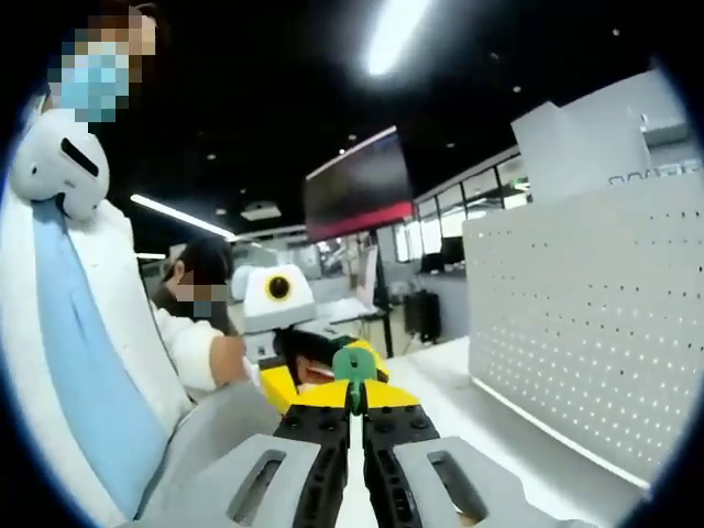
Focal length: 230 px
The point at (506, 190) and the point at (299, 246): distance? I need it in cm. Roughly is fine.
444 centimetres
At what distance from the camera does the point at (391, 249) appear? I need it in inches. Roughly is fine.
223 inches
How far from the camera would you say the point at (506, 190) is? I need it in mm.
3129 millimetres
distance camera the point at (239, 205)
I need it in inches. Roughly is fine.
164 inches
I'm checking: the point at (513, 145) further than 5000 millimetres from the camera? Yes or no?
No
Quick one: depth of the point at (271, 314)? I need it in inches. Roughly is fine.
9 inches
